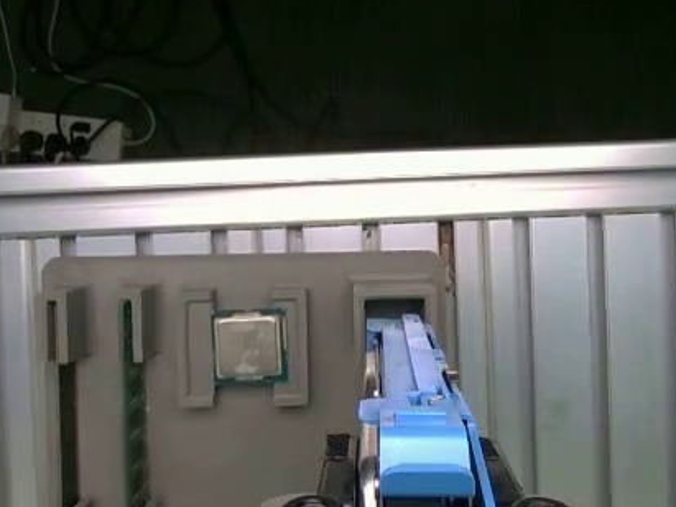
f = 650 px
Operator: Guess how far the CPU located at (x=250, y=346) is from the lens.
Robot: 13.0 in
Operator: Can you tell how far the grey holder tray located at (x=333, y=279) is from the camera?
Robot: 13.3 in
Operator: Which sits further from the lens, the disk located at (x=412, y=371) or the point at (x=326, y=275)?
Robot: The point at (x=326, y=275)
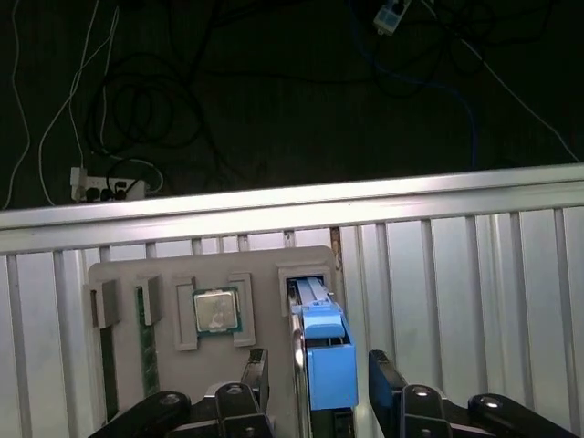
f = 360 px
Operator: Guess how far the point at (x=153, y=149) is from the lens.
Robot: 45.0 in
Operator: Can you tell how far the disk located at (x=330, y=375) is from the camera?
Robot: 6.0 in
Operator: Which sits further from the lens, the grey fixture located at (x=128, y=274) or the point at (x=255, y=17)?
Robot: The point at (x=255, y=17)
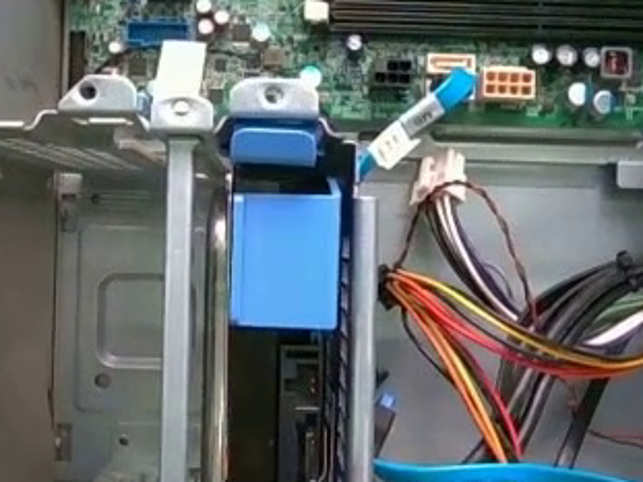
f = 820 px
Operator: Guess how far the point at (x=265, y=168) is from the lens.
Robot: 6.3 in
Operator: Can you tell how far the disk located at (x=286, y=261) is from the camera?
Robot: 6.3 in
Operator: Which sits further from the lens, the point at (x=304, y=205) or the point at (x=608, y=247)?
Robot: The point at (x=608, y=247)
